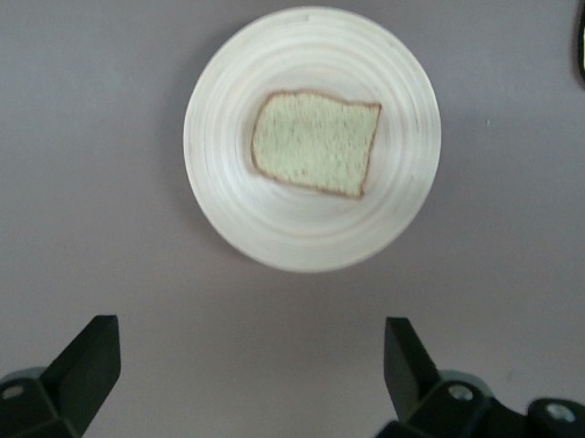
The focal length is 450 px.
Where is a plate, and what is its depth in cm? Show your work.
Location: (329, 51)
Endpoints: (312, 7), (312, 271)
Size in pixels = 271 - 7 = 264 px
True size ~ 30.9 cm
Distance = focal length * true size / size in pixels = 450 * 30.9 / 264 = 52.7 cm
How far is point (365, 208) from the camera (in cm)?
55.5
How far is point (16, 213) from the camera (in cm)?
51.3
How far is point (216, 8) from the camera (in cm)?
51.6
